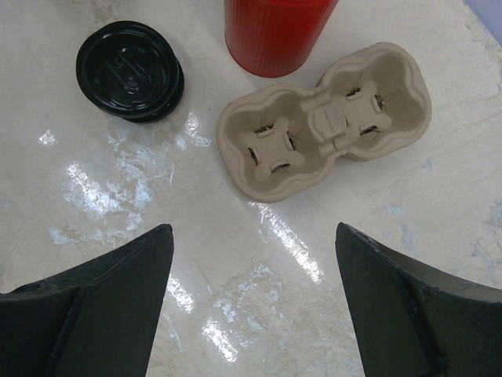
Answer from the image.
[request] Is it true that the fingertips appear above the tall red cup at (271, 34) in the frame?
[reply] No.
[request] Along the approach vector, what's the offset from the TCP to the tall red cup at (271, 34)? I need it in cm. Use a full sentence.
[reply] Looking down the gripper's axis, the fingertips are behind the tall red cup at (271, 34) by 20.1 cm.
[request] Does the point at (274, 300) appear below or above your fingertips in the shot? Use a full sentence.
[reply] In the shot, the point at (274, 300) is below the fingertips.
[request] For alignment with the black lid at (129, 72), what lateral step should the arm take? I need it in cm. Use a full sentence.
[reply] To be in line with the black lid at (129, 72), the fingertips should slide 12.7 cm left.
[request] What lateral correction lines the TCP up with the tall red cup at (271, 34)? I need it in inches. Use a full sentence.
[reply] The left/right displacement of the tall red cup at (271, 34) relative to the tool tip is 0.5 in right.
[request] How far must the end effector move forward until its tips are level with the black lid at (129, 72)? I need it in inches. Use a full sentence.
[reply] The forward offset of the black lid at (129, 72) from the gripper's fingertips along the approach axis is 8.1 in.
